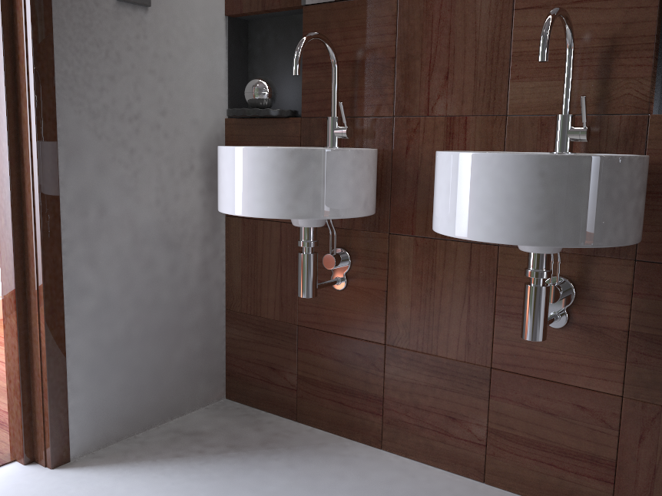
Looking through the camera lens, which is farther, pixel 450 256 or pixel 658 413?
pixel 450 256

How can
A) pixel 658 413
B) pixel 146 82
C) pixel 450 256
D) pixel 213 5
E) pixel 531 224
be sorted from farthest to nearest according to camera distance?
pixel 213 5 > pixel 146 82 > pixel 450 256 > pixel 658 413 > pixel 531 224

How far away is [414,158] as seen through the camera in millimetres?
1815

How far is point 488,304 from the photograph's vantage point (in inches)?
68.4

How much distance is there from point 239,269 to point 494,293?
879mm

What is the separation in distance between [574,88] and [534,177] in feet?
1.47

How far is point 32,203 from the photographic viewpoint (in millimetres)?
1713

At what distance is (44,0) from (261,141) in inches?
28.5

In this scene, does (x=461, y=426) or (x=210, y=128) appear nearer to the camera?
(x=461, y=426)

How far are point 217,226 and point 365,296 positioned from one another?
58 centimetres

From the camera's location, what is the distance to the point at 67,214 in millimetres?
1769

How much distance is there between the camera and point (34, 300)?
176 cm

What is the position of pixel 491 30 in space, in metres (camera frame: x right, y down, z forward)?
(0.39, -0.53, 1.66)

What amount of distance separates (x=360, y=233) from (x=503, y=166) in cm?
74

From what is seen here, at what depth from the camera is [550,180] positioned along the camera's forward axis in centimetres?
122

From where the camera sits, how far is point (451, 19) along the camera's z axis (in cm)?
171

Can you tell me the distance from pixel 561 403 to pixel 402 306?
0.48m

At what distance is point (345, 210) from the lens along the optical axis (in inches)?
64.5

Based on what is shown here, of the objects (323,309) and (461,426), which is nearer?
(461,426)

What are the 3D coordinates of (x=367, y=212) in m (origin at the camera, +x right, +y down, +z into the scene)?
(0.09, -0.09, 1.70)

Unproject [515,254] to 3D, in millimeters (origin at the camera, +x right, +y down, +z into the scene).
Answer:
(453, 16, 1682)

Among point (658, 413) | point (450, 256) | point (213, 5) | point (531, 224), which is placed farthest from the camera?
point (213, 5)

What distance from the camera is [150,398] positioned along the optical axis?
2067 millimetres
